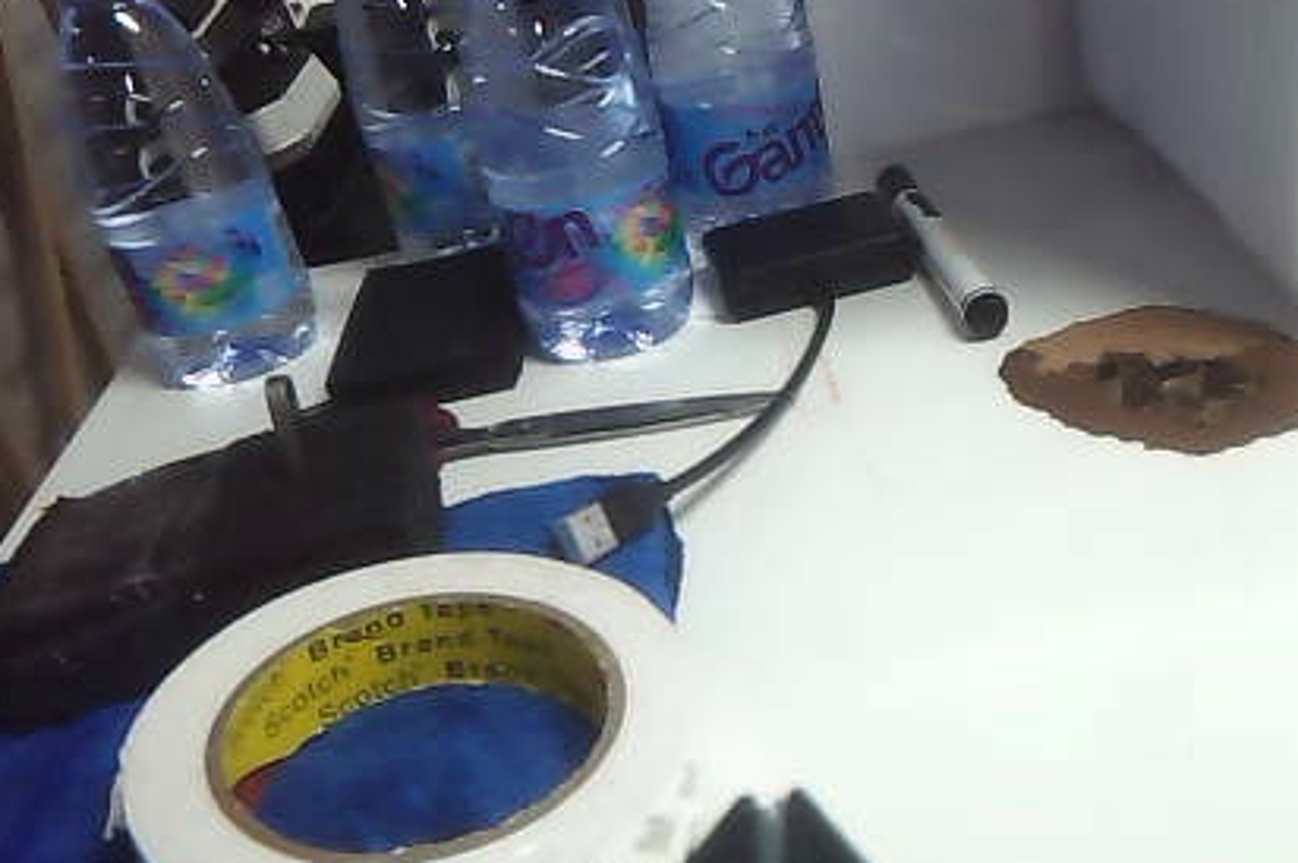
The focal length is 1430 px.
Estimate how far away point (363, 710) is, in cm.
34.3
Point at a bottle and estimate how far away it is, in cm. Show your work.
Location: (184, 206)
Edges: (87, 186), (243, 126)
Size in pixels = sqrt((243 - 87)**2 + (186 - 126)**2) = 167 px
Actual size ~ 6.1 cm
Distance = focal length * actual size / size in pixels = 1430 * 6.1 / 167 = 52.2 cm
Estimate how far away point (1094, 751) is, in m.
0.334
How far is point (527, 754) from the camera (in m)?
0.318
